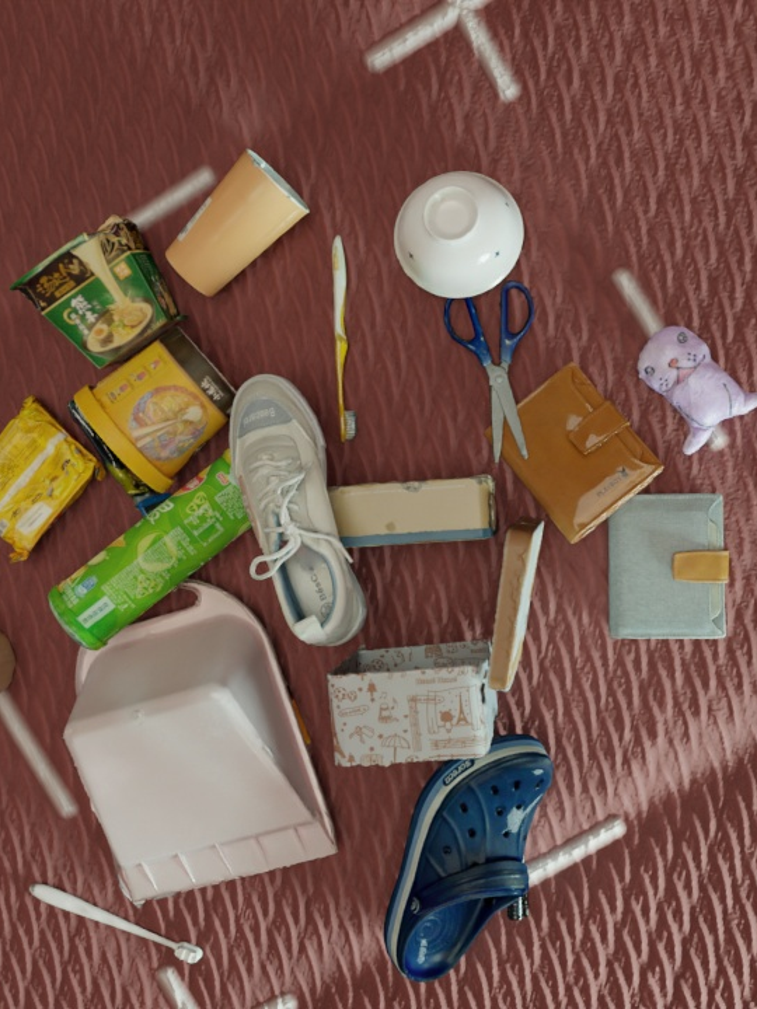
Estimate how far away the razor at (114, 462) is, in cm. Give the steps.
Edges: (67, 408), (161, 503)
Actual size across the view ≈ 12.7 cm
Size in the image = √((161 - 67)² + (503 - 408)²) = 134 px
Focal length ≈ 1290 px
Distance = focal length · actual size / size in the image = 1290 · 12.7 / 134 = 122.3 cm
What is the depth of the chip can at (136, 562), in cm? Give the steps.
Edges: (64, 629), (239, 488)
Actual size across the view ≈ 20.4 cm
Size in the image = √((239 - 64)² + (629 - 488)²) = 225 px
Distance = focal length · actual size / size in the image = 1290 · 20.4 / 225 = 117.0 cm
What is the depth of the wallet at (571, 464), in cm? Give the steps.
Edges: (528, 395), (618, 507)
Actual size across the view ≈ 12.8 cm
Size in the image = √((618 - 528)² + (507 - 395)²) = 144 px
Distance = focal length · actual size / size in the image = 1290 · 12.8 / 144 = 114.7 cm
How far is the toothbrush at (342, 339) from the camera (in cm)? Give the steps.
Edges: (337, 236), (348, 441)
Actual size across the view ≈ 19.0 cm
Size in the image = √((348 - 337)² + (441 - 236)²) = 205 px
Distance = focal length · actual size / size in the image = 1290 · 19.0 / 205 = 119.6 cm
